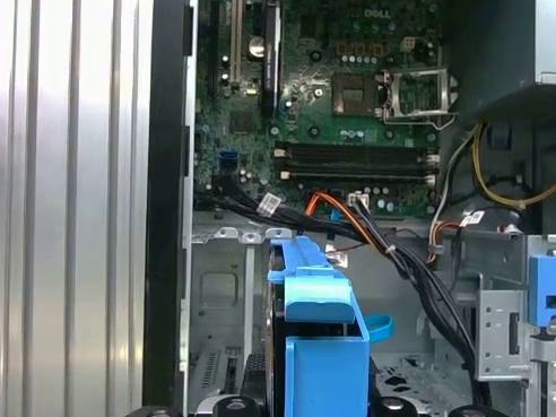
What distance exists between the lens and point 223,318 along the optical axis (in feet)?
1.452

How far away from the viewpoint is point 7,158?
0.435 m

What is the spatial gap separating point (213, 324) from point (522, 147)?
0.365 m

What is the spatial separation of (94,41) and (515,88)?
1.265 feet

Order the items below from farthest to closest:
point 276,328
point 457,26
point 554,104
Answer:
point 457,26 > point 554,104 > point 276,328

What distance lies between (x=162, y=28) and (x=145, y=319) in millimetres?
177

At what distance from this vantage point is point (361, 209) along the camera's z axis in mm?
402

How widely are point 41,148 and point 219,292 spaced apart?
226 millimetres

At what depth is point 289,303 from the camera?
10.6 centimetres

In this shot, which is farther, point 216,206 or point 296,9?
point 296,9

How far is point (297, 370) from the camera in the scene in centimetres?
10.5

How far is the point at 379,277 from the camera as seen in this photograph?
460 mm

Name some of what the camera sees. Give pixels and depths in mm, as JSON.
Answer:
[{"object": "drive cage", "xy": [217, 298], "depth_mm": 443}]

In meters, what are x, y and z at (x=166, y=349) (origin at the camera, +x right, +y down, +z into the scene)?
(-0.067, 0.085, 0.271)

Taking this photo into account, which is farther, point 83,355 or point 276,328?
point 83,355

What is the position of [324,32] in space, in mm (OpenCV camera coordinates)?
(46, -174, 439)

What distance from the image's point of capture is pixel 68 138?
439 mm

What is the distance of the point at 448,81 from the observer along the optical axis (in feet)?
1.386
